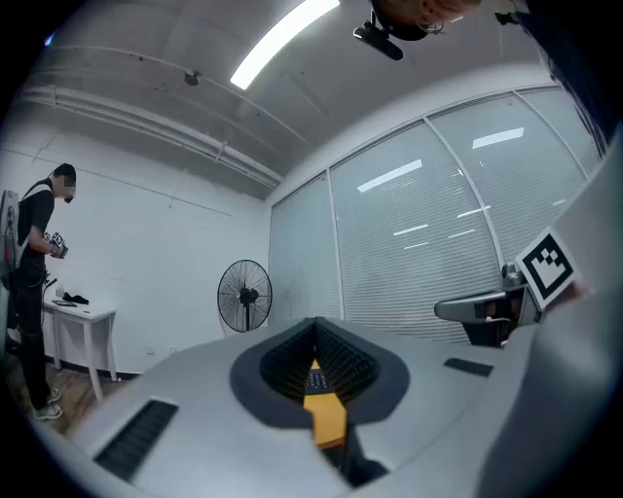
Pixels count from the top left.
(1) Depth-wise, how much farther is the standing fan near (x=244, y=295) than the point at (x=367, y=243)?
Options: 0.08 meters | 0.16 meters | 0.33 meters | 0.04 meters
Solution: 0.33 meters
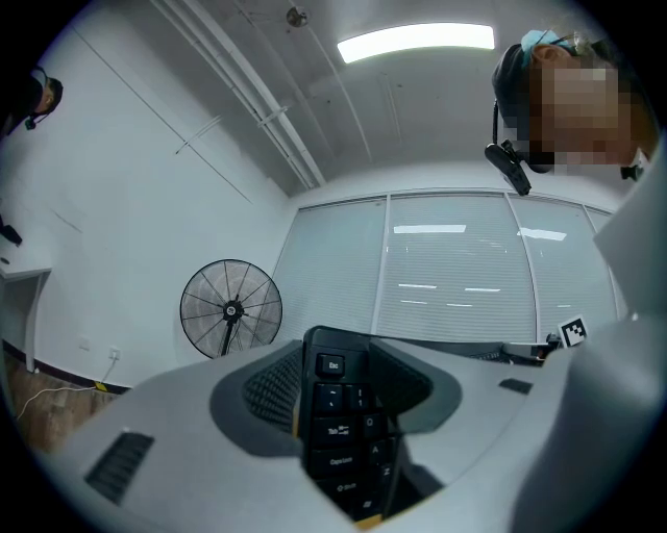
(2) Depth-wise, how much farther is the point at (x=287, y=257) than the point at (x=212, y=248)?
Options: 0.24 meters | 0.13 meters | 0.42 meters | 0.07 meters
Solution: 0.42 meters
